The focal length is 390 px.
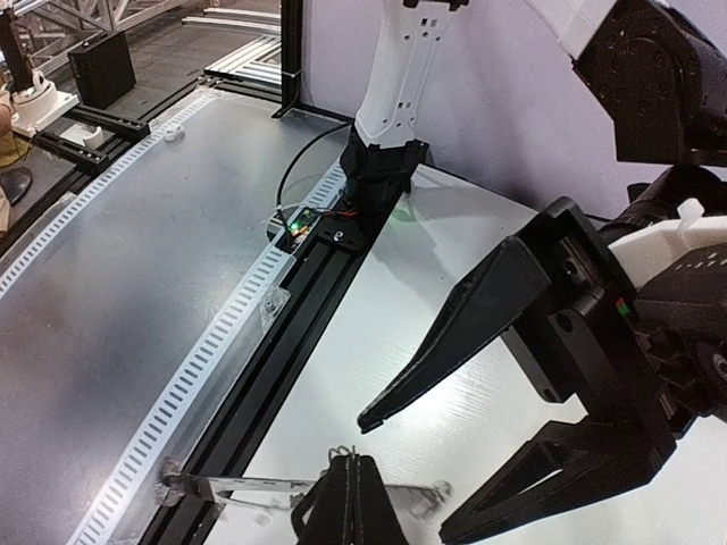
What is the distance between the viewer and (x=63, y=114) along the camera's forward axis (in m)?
0.672

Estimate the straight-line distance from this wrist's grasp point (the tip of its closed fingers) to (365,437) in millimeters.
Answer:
322

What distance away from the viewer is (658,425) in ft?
0.312

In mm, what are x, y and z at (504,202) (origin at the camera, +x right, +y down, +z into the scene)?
(264, -123, 636)

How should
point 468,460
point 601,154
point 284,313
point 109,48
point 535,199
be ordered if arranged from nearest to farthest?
point 468,460
point 284,313
point 601,154
point 535,199
point 109,48

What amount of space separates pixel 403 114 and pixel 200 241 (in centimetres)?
32.4

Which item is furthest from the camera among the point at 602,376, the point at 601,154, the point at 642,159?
the point at 601,154

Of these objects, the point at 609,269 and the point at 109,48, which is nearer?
the point at 609,269

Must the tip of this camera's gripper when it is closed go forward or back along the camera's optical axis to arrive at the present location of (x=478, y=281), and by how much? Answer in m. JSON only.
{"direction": "forward", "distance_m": 0.024}

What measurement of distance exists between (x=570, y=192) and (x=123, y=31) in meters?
2.713

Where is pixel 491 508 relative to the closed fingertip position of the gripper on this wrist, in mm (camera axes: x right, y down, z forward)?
(49, 32, 22)

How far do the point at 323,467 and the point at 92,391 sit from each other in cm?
28.6

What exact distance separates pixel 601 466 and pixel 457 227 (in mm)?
514

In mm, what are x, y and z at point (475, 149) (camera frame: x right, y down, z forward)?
(219, -222, 651)

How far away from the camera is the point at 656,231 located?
0.091 m

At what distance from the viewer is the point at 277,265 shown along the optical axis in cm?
51.1

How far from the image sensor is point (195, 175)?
601 millimetres

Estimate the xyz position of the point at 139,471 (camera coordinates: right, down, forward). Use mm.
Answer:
(-229, 212, 336)

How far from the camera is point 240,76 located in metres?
0.808

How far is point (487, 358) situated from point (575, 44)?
388mm

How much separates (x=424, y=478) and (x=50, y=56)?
3.731 meters

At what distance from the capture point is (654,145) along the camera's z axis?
4.83 inches

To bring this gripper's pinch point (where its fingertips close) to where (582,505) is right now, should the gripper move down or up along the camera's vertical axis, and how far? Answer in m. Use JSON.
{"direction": "down", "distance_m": 0.026}

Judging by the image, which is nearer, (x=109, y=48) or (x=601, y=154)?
(x=601, y=154)

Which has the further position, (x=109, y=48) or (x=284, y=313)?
(x=109, y=48)

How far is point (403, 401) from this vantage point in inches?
4.71

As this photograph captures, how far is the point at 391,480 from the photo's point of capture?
14.40 inches
